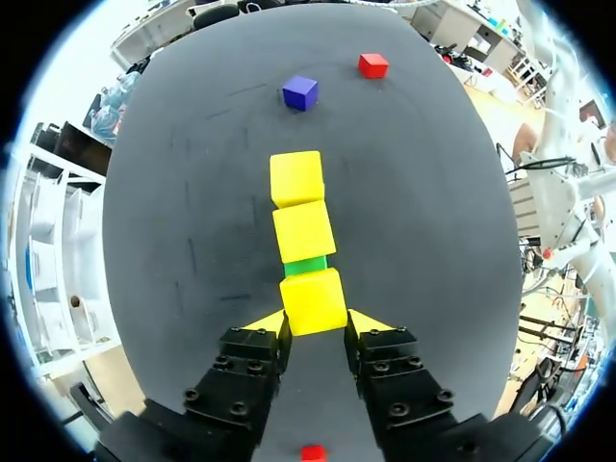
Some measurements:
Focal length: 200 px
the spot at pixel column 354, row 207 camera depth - 203 millimetres.
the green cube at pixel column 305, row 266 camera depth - 116 millimetres.
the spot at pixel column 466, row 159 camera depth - 212 millimetres.
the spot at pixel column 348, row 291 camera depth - 195 millimetres.
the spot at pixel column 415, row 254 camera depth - 199 millimetres.
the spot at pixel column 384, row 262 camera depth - 198 millimetres.
